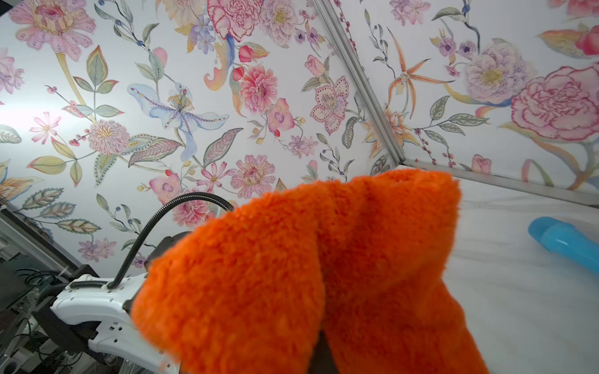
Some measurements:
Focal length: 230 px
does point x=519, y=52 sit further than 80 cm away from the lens No.
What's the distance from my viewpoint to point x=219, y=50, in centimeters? 63.0 cm.
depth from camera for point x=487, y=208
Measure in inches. 21.0 in.
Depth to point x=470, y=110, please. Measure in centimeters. 55.4 cm.
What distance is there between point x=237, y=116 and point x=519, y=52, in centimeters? 63.8 cm.
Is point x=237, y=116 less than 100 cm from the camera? Yes.
